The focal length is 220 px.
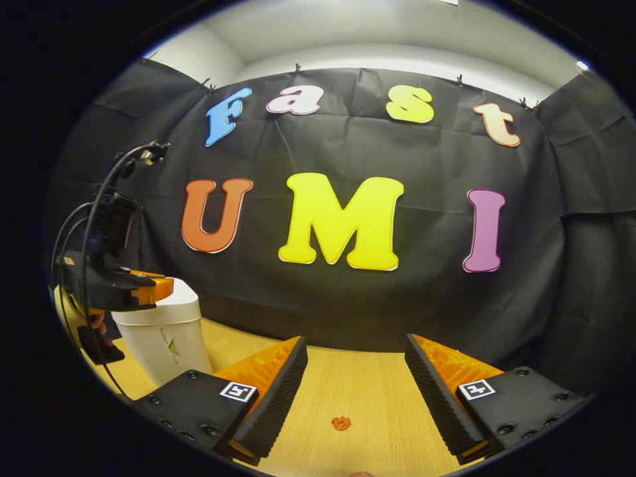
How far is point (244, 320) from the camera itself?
695mm

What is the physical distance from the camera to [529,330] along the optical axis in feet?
1.453

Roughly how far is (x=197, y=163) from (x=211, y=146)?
0.353 feet

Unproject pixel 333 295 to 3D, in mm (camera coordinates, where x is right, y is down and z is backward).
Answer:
(43, 191, -611)

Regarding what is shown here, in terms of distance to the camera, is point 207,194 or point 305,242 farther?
point 207,194

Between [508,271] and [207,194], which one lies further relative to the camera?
[207,194]

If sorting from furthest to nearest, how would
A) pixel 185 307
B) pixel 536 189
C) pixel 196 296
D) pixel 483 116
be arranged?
pixel 483 116, pixel 536 189, pixel 196 296, pixel 185 307

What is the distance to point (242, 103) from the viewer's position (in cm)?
78.6

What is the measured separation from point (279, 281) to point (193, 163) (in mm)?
713

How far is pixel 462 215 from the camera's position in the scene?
53.2 centimetres

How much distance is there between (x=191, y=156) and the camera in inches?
31.75

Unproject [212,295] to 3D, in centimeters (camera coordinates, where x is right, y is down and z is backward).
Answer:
(-40.6, 23.1, -70.7)

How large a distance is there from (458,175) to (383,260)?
0.404 meters

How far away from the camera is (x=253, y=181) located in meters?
0.704

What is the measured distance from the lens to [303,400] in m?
0.359

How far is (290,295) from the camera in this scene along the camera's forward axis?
0.645m

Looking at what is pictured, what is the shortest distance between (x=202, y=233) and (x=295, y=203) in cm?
39.5

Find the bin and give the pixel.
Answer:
(163, 341)
